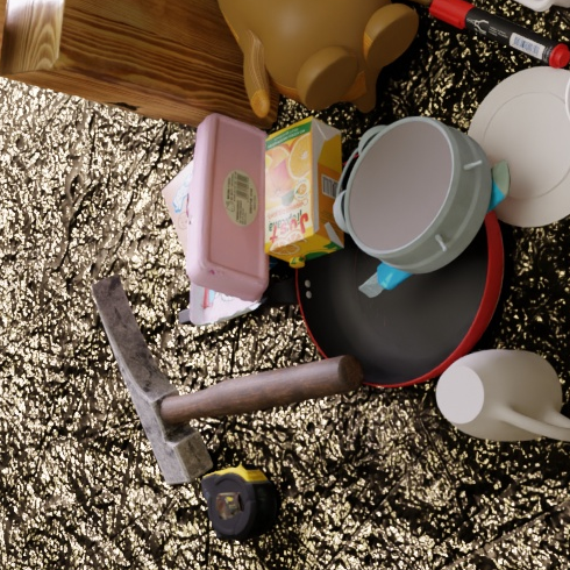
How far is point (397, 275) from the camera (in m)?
0.86
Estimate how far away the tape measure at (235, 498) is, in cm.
102.5
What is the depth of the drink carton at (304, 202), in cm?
94.9
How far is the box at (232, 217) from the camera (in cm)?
100.7
